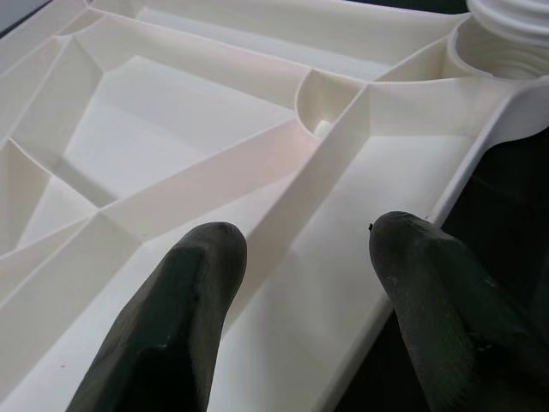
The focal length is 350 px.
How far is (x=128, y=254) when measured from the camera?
0.164 meters

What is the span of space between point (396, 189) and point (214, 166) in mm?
81

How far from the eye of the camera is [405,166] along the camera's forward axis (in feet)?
0.505

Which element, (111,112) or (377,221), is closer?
(377,221)

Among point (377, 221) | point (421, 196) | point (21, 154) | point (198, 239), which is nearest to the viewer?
point (198, 239)

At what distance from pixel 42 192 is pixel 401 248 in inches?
7.84

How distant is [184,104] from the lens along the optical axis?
0.219m

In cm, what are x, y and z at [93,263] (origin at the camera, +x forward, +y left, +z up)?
(15.4, 8.0, -2.5)

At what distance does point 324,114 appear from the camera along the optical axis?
0.170 metres

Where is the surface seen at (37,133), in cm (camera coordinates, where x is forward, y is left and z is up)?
(20.8, 14.2, 4.4)

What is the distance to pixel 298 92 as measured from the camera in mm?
162

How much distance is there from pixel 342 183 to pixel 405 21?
82 millimetres

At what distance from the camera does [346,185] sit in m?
0.157

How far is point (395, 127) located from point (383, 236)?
84 mm

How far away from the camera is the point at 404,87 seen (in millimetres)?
147

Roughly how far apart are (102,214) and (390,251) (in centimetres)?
12.7

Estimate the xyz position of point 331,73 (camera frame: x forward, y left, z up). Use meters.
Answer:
(0.163, -0.027, 0.062)

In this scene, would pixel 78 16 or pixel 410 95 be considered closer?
pixel 410 95

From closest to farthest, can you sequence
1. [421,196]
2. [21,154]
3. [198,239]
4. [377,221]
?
[198,239], [377,221], [421,196], [21,154]

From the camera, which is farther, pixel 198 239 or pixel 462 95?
pixel 462 95

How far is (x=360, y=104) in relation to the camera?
0.501 ft

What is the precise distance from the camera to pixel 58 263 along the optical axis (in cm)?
14.3

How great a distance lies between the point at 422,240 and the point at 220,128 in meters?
0.143
